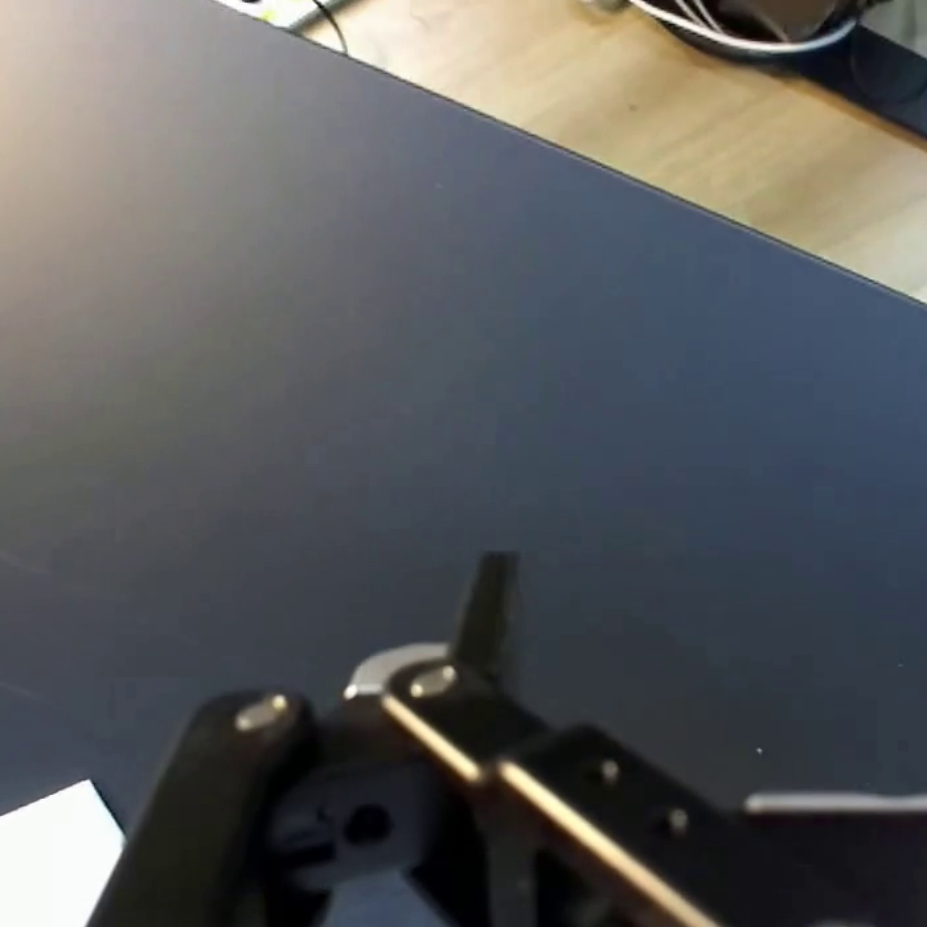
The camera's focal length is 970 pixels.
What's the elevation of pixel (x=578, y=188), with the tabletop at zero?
Its height is 0.0 cm.
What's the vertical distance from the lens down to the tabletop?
The camera is at 40.1 cm.
